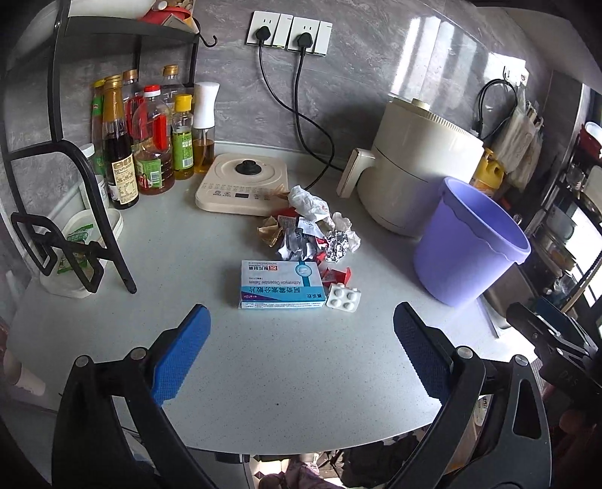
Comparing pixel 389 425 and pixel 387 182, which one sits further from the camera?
pixel 387 182

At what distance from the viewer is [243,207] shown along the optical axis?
37.7 cm

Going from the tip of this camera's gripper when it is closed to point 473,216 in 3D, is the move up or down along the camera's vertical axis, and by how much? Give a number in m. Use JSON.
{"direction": "up", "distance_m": 0.067}

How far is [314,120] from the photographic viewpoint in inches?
19.82

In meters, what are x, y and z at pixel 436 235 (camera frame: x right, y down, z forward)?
(0.214, -0.009, 0.320)

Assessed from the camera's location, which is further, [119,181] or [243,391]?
[119,181]

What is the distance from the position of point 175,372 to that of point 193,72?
0.55 m

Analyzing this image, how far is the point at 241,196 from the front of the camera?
0.40 meters

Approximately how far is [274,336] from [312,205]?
0.617 ft

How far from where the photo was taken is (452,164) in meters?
0.34

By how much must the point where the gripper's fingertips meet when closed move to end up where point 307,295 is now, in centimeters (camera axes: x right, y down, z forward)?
(0.9, 3.1, 14.8)

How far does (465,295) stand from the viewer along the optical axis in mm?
301

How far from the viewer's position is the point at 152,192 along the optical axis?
1.274ft

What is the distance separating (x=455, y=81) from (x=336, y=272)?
61.2cm

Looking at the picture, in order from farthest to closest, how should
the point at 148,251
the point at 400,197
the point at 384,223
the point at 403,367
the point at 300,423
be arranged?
the point at 384,223 > the point at 400,197 > the point at 148,251 > the point at 403,367 > the point at 300,423

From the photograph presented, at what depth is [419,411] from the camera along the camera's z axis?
0.20 m

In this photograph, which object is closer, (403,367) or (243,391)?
(243,391)

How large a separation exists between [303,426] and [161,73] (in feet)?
2.26

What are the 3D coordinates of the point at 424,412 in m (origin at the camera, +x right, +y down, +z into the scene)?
(0.152, 0.211, 0.196)

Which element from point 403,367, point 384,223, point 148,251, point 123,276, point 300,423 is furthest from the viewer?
point 384,223

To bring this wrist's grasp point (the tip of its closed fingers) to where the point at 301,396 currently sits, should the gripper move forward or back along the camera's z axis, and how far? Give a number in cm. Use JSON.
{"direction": "forward", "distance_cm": 7.3}

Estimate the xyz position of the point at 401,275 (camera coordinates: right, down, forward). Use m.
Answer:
(0.174, 0.058, 0.370)

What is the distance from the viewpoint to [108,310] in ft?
0.69

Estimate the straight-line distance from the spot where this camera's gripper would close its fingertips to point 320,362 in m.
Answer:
0.15

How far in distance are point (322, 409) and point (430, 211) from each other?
0.39 m

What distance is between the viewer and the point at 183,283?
272 millimetres

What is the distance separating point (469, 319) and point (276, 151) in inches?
22.08
